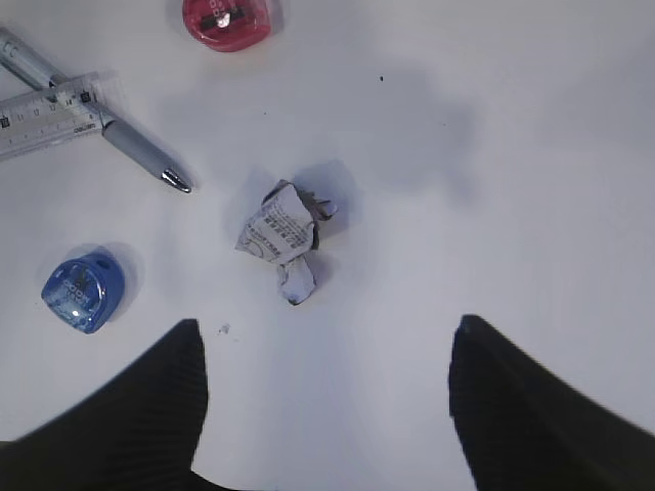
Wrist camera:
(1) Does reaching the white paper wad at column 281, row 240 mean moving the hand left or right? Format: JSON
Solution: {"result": "left"}
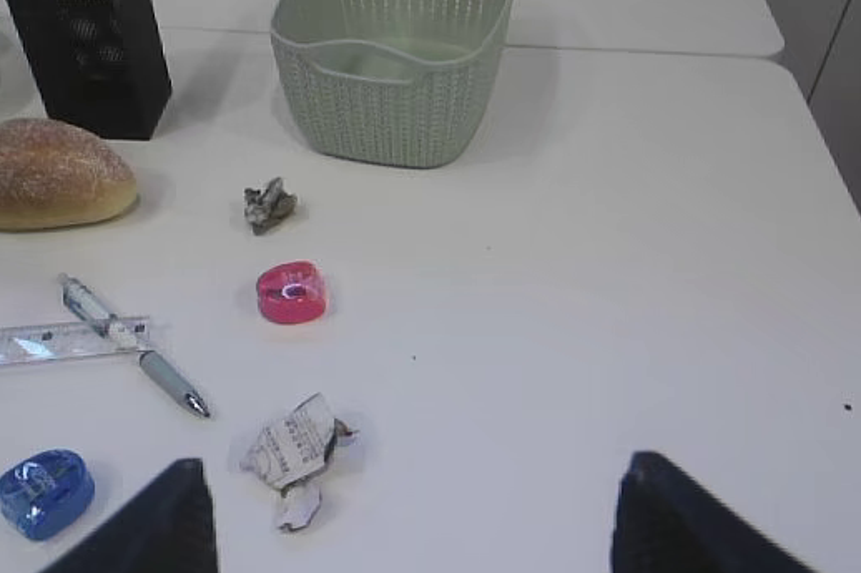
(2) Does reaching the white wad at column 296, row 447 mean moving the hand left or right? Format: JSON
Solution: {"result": "left"}
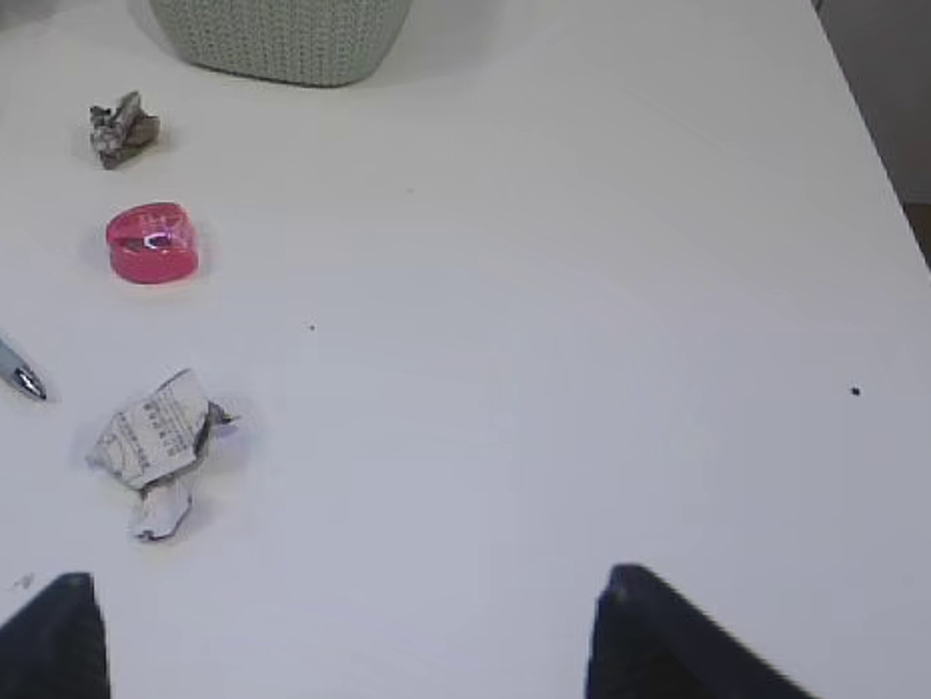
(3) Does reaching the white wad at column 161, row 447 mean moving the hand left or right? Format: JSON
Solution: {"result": "left"}
